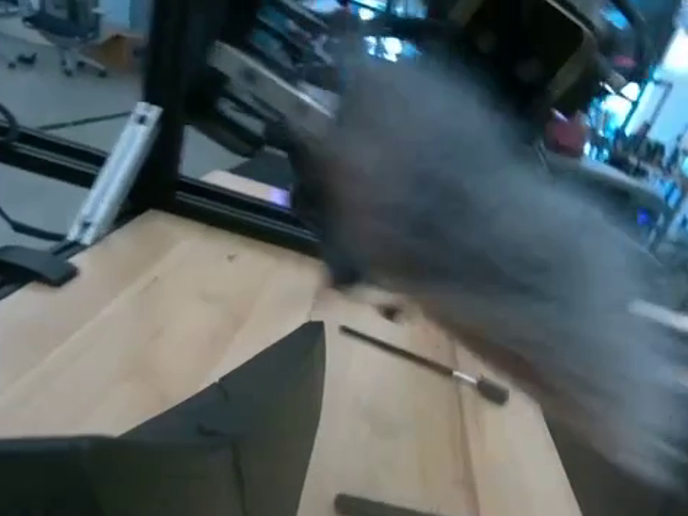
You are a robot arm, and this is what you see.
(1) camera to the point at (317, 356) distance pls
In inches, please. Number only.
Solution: 3.6
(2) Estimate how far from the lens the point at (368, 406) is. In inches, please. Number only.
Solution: 13.1
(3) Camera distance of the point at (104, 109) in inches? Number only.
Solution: 138.0
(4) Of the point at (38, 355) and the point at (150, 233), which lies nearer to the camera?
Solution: point at (38, 355)
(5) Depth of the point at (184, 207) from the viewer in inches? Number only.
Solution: 20.6
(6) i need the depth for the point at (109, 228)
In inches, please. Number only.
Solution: 17.7
